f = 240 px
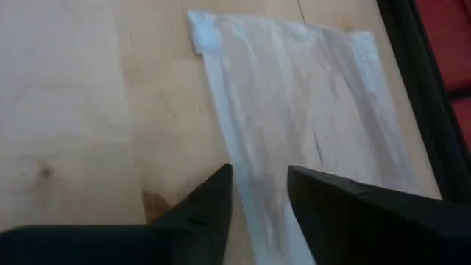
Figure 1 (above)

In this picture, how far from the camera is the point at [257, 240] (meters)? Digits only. 0.11
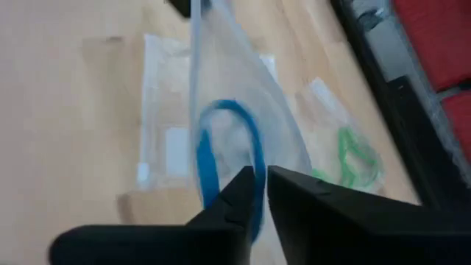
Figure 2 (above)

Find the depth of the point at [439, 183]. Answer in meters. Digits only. 0.58
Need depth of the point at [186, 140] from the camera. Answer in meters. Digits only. 0.24
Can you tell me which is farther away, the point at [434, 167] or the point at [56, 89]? point at [434, 167]
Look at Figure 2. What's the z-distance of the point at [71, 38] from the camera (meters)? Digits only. 0.23
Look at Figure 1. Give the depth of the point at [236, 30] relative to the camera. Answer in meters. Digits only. 0.13
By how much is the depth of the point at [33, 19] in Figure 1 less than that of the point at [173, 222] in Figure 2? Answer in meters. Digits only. 0.13
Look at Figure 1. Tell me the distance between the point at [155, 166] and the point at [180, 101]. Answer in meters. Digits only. 0.03
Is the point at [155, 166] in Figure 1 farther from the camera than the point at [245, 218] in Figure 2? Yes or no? Yes.
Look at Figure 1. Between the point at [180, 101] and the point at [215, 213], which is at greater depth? point at [180, 101]
